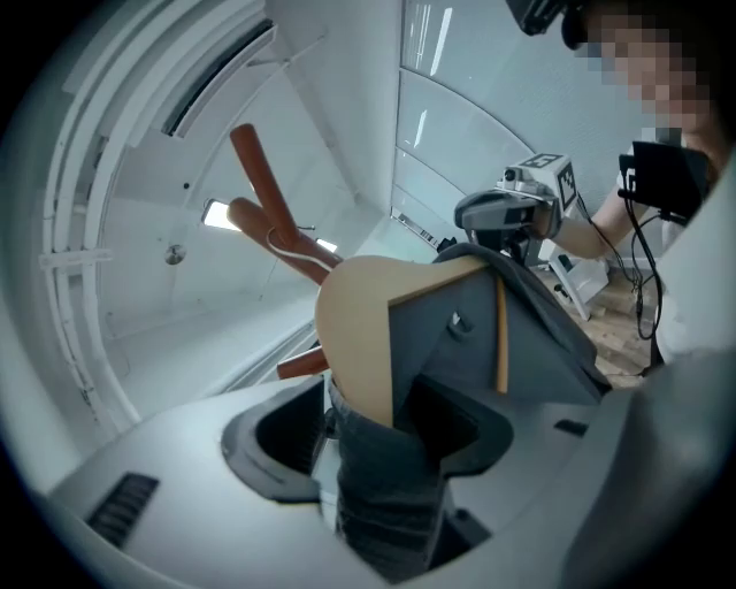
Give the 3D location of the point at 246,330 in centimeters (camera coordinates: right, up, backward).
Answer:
(-153.5, -46.5, -186.5)

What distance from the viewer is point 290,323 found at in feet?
8.528

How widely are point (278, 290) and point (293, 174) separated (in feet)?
7.090

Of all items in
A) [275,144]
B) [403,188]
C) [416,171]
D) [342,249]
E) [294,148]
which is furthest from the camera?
[342,249]

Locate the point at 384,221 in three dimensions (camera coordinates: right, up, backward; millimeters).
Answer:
(438, 2182, -4999)

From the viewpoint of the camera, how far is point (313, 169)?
2312 mm

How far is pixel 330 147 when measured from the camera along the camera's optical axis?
228.2cm

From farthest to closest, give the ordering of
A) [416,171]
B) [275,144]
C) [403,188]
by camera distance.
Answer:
[403,188] > [416,171] > [275,144]

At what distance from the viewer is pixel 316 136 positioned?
1.886m

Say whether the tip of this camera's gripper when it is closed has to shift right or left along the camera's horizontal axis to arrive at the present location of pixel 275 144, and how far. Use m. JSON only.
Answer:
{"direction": "left", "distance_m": 1.074}

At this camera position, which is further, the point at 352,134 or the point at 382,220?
the point at 382,220

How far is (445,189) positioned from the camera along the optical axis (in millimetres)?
2123

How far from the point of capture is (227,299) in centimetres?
202.8

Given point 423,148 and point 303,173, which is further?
point 303,173

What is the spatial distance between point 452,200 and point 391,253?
2658 millimetres

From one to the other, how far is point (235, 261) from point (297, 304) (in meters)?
1.562

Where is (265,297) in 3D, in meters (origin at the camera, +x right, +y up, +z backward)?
(-1.815, -0.068, -2.725)

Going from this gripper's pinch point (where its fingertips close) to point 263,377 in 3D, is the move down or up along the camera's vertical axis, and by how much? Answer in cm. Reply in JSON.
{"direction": "down", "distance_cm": 92.6}

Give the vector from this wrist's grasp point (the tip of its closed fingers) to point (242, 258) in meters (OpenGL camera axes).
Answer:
(-1.705, 0.521, -1.859)

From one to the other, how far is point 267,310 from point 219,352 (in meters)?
1.187

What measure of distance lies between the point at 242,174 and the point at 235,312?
5.512 ft

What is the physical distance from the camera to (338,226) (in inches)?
174.89

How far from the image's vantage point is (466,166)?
1.521m

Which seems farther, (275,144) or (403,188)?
(403,188)

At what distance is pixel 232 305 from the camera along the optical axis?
6.656ft

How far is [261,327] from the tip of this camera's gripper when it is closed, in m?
2.507

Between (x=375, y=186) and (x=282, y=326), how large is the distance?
3259 millimetres
